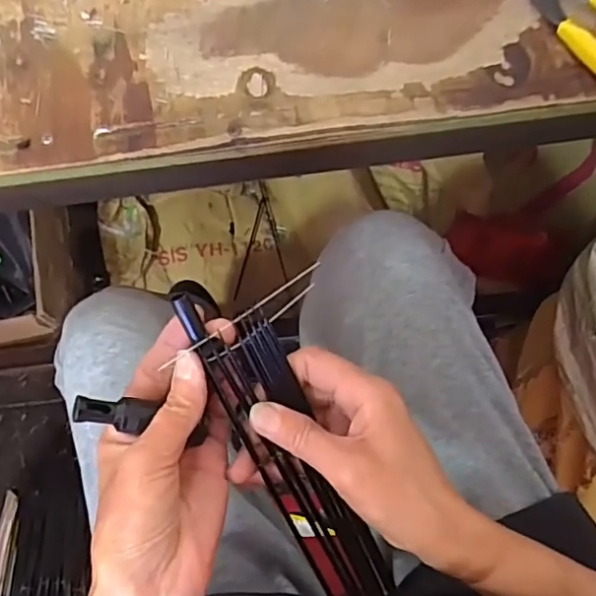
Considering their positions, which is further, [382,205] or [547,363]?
[382,205]

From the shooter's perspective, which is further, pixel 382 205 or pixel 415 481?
pixel 382 205

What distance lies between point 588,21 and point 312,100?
7.38 inches

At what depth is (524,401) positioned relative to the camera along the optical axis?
0.887 m

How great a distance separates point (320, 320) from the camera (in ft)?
1.632

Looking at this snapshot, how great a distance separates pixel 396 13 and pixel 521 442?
32.4 centimetres

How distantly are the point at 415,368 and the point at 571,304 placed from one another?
0.370 meters

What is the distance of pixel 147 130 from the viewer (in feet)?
1.338

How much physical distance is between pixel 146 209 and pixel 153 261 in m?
0.098

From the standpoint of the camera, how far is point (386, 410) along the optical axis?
28.8 centimetres

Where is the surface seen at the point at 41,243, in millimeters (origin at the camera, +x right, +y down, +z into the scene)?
(-407, -83, 935)

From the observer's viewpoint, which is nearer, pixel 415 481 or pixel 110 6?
pixel 415 481

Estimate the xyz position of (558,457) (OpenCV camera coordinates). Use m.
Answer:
(0.382, 0.236, 0.836)

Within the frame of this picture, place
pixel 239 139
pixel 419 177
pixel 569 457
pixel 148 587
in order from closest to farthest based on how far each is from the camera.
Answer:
pixel 148 587 < pixel 239 139 < pixel 569 457 < pixel 419 177

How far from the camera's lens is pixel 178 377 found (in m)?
0.286

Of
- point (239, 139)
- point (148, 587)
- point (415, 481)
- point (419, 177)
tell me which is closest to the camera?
point (148, 587)

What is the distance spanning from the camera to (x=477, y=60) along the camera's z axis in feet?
1.352

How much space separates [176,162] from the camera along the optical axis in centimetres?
41.1

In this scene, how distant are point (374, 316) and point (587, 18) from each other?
238 mm

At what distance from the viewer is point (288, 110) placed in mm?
406

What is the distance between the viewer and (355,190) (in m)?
0.995

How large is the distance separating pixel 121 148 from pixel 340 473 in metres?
0.264

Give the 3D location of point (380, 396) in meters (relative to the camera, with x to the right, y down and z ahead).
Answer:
(0.042, 0.051, 0.291)
